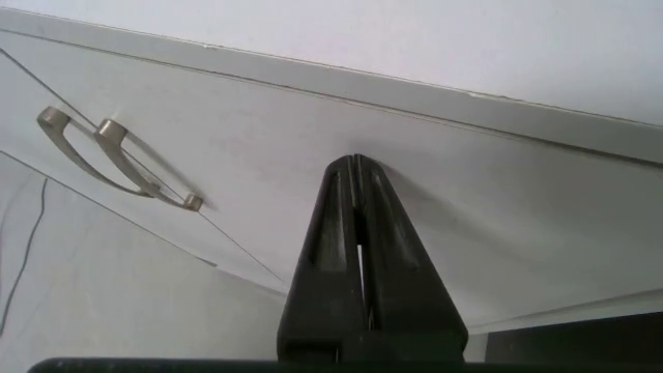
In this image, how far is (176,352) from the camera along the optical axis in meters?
0.830

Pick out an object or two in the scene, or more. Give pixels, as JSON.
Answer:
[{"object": "handles", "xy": [114, 155]}]
